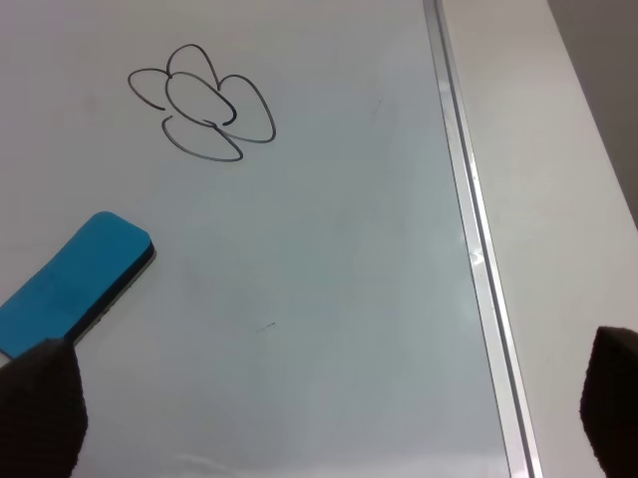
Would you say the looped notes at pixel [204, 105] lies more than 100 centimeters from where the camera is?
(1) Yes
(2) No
(2) No
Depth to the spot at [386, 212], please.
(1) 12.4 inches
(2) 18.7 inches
(2) 18.7 inches
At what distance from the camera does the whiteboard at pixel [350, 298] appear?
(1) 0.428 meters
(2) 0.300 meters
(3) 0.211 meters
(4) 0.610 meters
(1) 0.428 meters
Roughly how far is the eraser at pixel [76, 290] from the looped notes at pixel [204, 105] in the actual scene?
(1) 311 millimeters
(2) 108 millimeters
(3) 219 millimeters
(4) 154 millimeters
(3) 219 millimeters
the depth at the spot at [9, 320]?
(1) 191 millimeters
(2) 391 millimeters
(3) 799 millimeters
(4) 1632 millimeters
(2) 391 millimeters
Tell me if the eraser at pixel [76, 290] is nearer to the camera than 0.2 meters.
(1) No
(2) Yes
(1) No
